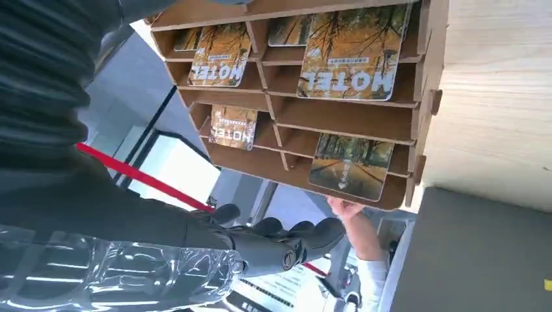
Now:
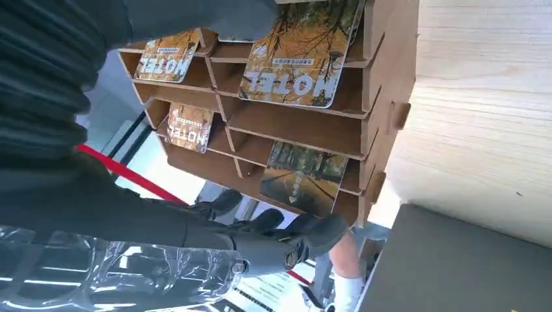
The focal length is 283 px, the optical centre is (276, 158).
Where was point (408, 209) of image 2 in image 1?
[434, 192]
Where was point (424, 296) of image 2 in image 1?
[457, 272]
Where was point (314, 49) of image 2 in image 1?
[367, 48]
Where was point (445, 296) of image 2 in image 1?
[477, 271]
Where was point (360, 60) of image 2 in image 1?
[414, 55]
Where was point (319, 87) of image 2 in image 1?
[377, 82]
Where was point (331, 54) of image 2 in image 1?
[385, 52]
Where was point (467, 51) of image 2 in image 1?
[497, 37]
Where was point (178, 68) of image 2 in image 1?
[233, 73]
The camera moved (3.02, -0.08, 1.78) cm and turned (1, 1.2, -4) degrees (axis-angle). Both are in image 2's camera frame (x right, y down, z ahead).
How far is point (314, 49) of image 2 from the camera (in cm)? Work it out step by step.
In image 1: (367, 48)
Lens distortion: small
With the camera's turn undone = (367, 48) rotated by (-1, -1.2, 4) degrees = (367, 61)
Parallax in x = 367 - 314 = 53 px
Pixels from centre = 367 - 276 = 91 px
Depth = (focal length * move right - pixels from centre * move ahead) / parallax = (283 * 3.02 - 91 * 1.78) / 53 = (854.66 - 161.98) / 53 = 692.68 / 53 = 13.1 cm
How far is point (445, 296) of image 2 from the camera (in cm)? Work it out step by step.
In image 1: (477, 271)
Lens distortion: small
With the camera's turn undone = (477, 271) rotated by (-1, -1.2, 4) degrees = (461, 289)
Parallax in x = 461 - 445 = 16 px
Pixels from centre = 461 - 276 = 185 px
Depth = (focal length * move right - pixels from centre * move ahead) / parallax = (283 * 3.02 - 185 * 1.78) / 16 = (854.66 - 329.3) / 16 = 525.36 / 16 = 32.8 cm
